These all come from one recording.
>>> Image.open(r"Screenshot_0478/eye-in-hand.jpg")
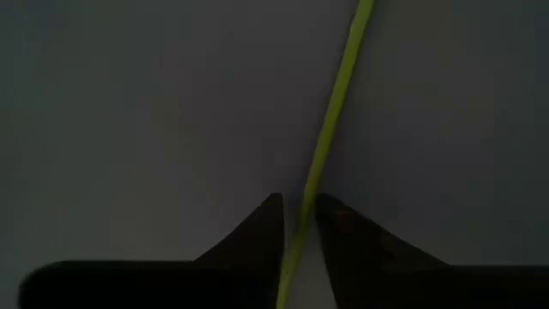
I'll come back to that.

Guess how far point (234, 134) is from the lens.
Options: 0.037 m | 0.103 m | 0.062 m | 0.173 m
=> 0.103 m
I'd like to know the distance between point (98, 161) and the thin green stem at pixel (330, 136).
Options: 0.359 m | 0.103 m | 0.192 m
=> 0.103 m
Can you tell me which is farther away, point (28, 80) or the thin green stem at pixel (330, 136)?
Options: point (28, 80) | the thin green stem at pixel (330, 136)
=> point (28, 80)
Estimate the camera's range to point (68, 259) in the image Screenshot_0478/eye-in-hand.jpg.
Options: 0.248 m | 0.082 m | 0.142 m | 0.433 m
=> 0.142 m
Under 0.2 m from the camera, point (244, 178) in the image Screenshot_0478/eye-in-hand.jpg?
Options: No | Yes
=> Yes
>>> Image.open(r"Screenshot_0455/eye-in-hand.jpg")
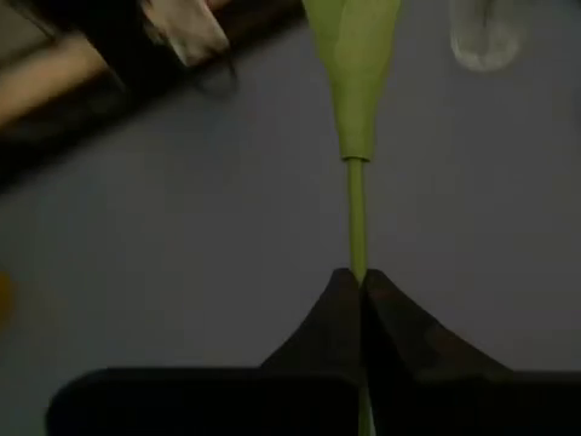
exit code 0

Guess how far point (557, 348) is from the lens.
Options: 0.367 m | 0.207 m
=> 0.207 m
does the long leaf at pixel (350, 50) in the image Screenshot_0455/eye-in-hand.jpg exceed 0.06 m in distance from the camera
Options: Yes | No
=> Yes
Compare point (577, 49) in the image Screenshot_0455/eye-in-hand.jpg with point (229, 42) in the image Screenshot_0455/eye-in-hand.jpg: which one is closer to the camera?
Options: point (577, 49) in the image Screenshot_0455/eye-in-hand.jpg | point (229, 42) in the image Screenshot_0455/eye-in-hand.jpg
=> point (577, 49) in the image Screenshot_0455/eye-in-hand.jpg
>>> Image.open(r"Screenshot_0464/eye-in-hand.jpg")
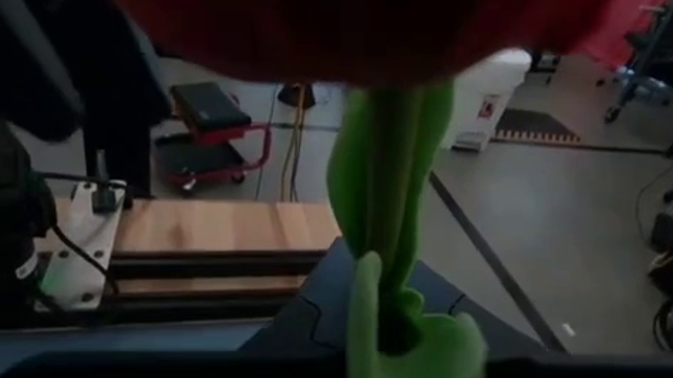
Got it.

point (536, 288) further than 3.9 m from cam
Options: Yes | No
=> No
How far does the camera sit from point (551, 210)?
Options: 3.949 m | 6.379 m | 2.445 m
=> 2.445 m
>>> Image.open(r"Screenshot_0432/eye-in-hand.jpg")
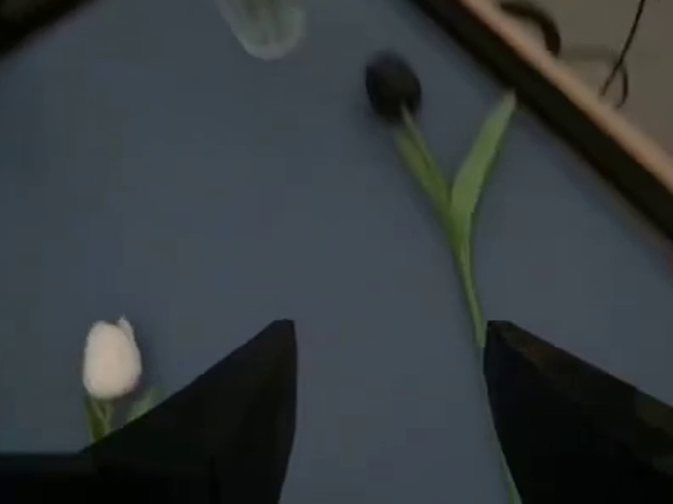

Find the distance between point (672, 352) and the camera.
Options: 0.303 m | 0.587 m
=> 0.303 m
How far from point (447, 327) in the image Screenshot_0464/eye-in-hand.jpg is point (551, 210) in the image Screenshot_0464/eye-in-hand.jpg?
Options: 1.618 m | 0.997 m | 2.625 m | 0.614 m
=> 2.625 m
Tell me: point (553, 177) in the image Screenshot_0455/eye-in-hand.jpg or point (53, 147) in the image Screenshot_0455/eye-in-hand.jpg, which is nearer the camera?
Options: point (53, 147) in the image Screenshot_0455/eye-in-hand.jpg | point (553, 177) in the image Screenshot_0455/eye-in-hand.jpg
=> point (553, 177) in the image Screenshot_0455/eye-in-hand.jpg
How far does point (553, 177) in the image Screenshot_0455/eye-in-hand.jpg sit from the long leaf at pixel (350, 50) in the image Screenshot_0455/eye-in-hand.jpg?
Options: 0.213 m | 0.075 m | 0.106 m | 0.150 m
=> 0.213 m
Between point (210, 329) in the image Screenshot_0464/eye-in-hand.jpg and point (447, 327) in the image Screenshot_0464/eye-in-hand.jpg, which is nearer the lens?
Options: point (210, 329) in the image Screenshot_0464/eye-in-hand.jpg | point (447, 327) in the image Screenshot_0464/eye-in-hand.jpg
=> point (447, 327) in the image Screenshot_0464/eye-in-hand.jpg
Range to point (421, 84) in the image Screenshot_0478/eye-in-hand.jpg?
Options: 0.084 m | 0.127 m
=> 0.084 m
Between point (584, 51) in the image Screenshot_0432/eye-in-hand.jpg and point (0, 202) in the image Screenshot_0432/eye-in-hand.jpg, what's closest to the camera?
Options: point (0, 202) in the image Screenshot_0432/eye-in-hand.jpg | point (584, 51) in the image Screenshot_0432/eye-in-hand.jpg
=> point (0, 202) in the image Screenshot_0432/eye-in-hand.jpg
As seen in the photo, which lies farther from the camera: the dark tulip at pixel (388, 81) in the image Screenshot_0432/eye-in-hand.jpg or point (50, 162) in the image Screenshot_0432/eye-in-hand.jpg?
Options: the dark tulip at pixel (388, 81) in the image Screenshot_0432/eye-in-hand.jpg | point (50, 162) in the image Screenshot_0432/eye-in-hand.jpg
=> point (50, 162) in the image Screenshot_0432/eye-in-hand.jpg
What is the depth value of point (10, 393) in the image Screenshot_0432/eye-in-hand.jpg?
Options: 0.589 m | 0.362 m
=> 0.362 m
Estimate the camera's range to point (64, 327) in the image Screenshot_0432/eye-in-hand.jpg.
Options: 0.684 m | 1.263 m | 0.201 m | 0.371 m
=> 0.371 m
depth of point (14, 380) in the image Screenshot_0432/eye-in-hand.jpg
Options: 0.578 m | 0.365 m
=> 0.365 m
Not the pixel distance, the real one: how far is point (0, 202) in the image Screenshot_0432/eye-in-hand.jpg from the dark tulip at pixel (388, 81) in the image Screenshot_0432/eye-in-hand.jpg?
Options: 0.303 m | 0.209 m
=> 0.303 m
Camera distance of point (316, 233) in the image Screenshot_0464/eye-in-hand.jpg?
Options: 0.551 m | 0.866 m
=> 0.551 m
